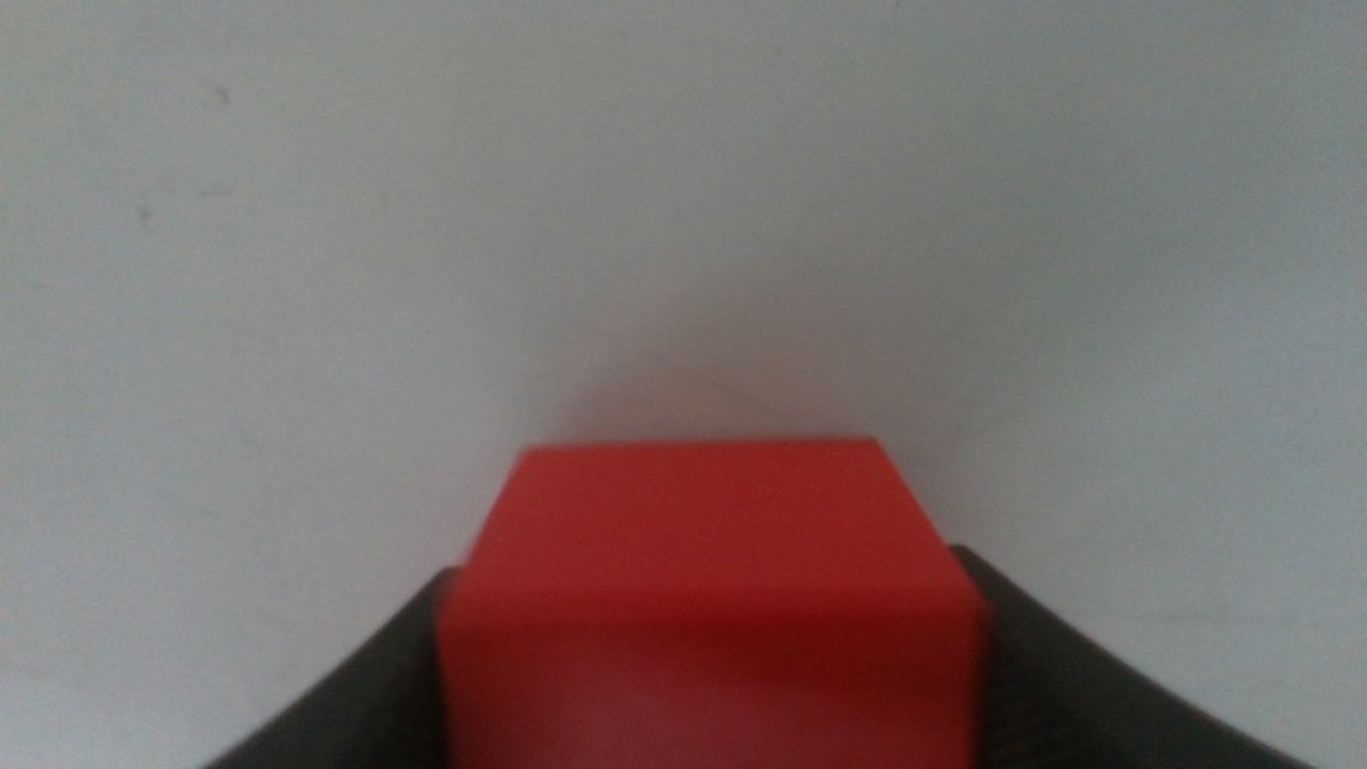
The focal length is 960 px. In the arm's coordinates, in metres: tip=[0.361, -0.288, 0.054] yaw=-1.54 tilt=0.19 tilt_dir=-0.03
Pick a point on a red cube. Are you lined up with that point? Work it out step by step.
Red cube: at (712, 599)
Going straight down, the gripper lands at: (724, 621)
Error right in the image ≈ -0.002 m
Error up in the image ≈ 0.011 m
Image right, in the arm's axes = (cos(yaw), sin(yaw)) = (cos(-1.54), sin(-1.54)) = (0.031, -1.000)
Image up, in the arm's axes = (-sin(yaw), cos(yaw)) = (1.000, 0.031)
Move = error right × image right + error up × image up = -0.002 × (0.031, -1.000) + 0.011 × (1.000, 0.031) = (0.011, 0.002) m
Goal = tip + move = (0.361, -0.288) + (0.011, 0.002) = (0.372, -0.286) m
Distance to move = √(0.011² + 0.002²) = 0.011 m
Lined up (within 0.02 m)? 0.011 < 0.02, so yes
